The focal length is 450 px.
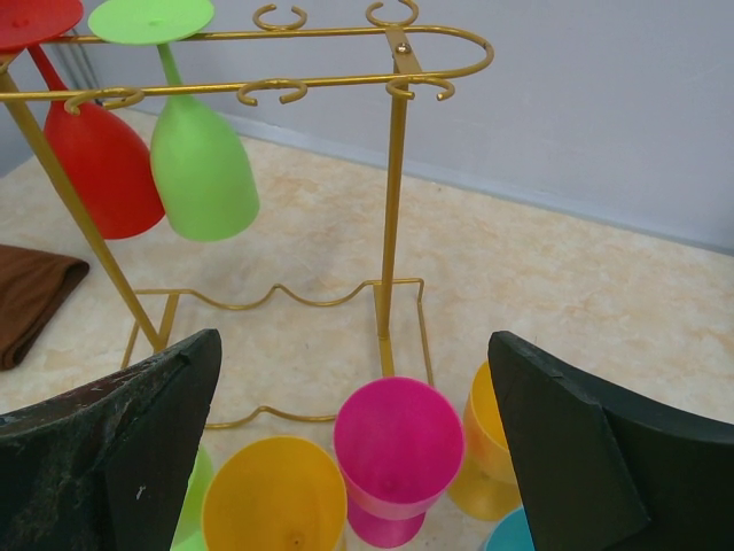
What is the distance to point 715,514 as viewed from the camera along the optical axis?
0.059 metres

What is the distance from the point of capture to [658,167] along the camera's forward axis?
60.9 cm

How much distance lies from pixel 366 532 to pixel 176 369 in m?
0.346

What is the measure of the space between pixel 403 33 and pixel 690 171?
52.2 centimetres

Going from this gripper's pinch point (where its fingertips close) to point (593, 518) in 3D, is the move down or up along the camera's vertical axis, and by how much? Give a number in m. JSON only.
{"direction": "down", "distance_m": 0.025}

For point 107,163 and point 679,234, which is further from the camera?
point 679,234

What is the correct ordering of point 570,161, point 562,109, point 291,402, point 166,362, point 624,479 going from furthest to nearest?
point 570,161 > point 562,109 > point 291,402 > point 166,362 > point 624,479

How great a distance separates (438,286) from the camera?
574 mm

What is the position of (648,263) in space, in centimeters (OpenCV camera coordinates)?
(38.5, -2.2, 60.8)

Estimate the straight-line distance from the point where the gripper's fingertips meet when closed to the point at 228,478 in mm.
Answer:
181

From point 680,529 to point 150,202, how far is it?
0.404m

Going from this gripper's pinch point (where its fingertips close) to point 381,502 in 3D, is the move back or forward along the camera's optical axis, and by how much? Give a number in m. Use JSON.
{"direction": "forward", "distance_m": 0.112}

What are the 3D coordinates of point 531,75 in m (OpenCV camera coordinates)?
(0.215, -0.266, 0.581)

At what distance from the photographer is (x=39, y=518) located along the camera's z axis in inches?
2.59

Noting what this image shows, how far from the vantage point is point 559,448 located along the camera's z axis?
3.88 inches

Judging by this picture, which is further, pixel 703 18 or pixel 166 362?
pixel 703 18

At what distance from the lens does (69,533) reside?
0.237 ft

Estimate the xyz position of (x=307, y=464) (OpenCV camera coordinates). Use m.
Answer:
(-0.040, 0.125, 0.302)

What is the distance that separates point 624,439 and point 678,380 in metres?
0.526

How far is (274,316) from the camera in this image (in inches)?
21.24

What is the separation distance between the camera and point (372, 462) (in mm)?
356

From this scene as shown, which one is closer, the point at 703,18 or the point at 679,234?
the point at 703,18

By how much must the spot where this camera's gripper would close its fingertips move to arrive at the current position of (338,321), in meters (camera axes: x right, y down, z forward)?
(-0.029, 0.031, 0.386)

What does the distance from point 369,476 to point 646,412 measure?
1.028 feet

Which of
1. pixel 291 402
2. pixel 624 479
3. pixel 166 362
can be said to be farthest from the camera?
pixel 291 402

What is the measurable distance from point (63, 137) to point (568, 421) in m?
0.367

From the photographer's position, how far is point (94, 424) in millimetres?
79
